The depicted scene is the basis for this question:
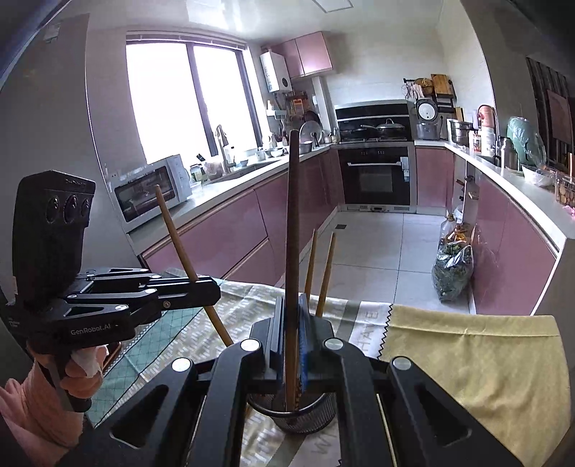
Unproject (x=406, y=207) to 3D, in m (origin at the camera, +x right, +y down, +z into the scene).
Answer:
(1.266, -0.449, 2.106)

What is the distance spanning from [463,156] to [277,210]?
1353 millimetres

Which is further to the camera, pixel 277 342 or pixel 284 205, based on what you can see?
pixel 284 205

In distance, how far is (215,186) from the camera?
3.965 ft

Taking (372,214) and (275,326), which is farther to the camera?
(372,214)

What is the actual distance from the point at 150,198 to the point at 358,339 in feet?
3.253

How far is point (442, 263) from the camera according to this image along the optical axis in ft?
3.443

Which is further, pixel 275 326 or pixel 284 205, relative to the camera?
pixel 284 205

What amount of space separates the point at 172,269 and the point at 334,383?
638mm

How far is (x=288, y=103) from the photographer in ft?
7.543

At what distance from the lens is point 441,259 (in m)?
1.068

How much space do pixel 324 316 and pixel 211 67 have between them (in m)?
2.328

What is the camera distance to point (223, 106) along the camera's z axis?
175.3 centimetres

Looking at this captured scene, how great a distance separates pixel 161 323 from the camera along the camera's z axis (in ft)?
1.302

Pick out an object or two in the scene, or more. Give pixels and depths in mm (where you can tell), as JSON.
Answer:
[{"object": "oven", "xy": [375, 178], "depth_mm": 2119}, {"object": "black mesh holder", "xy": [302, 419]}, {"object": "yellow cloth", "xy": [478, 366]}]

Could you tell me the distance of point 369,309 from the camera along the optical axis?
323mm

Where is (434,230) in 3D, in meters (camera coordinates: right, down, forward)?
(1.369, -0.177, 1.750)

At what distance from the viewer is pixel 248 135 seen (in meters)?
2.139
